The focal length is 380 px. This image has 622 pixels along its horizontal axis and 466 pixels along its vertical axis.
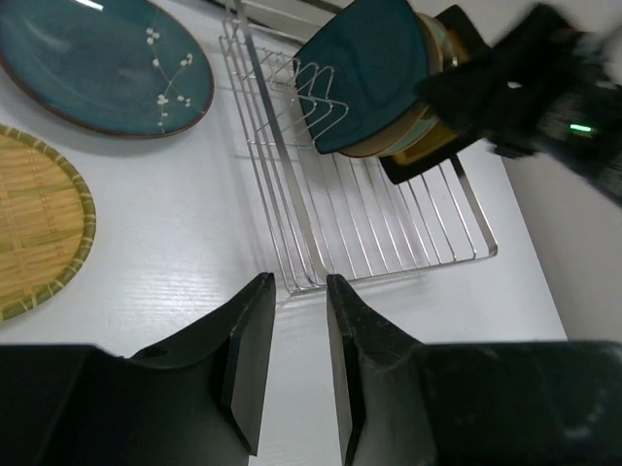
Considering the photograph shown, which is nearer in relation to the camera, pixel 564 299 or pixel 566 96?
pixel 566 96

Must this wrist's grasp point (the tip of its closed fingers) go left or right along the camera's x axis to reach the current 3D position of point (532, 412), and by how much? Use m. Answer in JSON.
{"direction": "right", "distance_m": 0.023}

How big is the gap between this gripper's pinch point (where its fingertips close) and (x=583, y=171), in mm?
244

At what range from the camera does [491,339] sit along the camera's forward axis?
612 mm

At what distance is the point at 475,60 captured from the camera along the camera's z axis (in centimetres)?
30.1

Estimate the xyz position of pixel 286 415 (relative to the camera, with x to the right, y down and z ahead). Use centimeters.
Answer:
(-2.8, 17.8, 38.1)

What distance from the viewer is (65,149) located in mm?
363

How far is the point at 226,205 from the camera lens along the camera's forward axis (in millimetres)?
439

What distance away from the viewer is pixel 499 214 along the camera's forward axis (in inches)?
31.17

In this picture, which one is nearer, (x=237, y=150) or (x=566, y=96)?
(x=566, y=96)

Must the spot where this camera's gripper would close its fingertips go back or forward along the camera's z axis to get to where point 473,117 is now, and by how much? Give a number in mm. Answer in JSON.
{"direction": "forward", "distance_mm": 155}

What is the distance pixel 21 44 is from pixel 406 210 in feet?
1.717

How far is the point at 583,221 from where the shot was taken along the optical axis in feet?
2.585

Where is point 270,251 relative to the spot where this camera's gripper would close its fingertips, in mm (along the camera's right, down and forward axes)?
(-45, 0, 297)

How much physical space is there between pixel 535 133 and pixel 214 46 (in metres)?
0.435

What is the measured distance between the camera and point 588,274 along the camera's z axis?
2.526 ft

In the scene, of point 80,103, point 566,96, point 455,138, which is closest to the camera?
point 566,96

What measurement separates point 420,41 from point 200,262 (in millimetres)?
346

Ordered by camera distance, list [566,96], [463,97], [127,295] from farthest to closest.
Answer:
1. [127,295]
2. [463,97]
3. [566,96]

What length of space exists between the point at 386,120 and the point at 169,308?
0.318 metres

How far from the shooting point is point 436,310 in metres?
0.568

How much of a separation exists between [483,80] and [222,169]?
293mm

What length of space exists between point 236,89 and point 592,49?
0.404 meters

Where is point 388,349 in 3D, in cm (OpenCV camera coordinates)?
(1.5, 2.2, 7.5)

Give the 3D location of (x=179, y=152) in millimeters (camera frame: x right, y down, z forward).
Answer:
(-153, -97, 431)

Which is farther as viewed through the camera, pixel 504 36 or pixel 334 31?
pixel 334 31

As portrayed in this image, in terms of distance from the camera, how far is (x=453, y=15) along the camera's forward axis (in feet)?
1.705
